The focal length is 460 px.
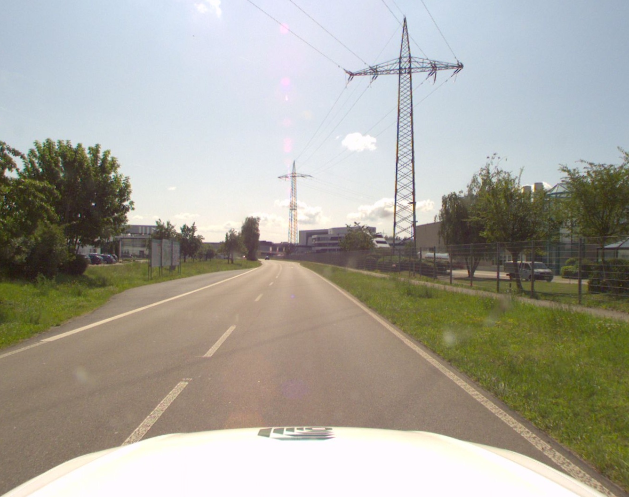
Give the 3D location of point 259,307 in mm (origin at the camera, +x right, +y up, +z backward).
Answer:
(-1706, -1767, -13693)

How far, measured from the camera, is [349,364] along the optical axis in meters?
6.44

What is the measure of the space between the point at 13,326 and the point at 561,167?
17.2 meters

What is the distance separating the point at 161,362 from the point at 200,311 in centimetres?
618

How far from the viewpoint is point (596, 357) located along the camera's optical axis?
6569 millimetres

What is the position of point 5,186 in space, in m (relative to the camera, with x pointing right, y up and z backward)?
(-8.25, 1.62, -11.67)

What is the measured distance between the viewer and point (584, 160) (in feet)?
55.0

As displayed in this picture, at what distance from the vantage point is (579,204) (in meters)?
17.5

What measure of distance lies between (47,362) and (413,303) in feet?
33.9

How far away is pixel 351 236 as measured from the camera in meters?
62.0

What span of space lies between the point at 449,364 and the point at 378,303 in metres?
7.33

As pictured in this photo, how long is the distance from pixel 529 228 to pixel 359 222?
46.9 meters

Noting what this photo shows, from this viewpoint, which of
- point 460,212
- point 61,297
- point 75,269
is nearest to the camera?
point 61,297

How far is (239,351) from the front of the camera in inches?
283

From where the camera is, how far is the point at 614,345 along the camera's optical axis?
25.0ft

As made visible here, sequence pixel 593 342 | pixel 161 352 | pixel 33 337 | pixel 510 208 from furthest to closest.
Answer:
pixel 510 208 > pixel 33 337 > pixel 593 342 > pixel 161 352

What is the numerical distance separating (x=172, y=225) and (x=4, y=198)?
150 feet

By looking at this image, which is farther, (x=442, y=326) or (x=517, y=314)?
(x=517, y=314)

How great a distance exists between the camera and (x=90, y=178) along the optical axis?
2226 cm

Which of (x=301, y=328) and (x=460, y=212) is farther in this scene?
(x=460, y=212)

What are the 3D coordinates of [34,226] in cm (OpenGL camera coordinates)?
(-770, 58, -1203)

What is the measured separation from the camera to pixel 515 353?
683 centimetres

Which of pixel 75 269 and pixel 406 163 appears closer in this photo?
pixel 75 269
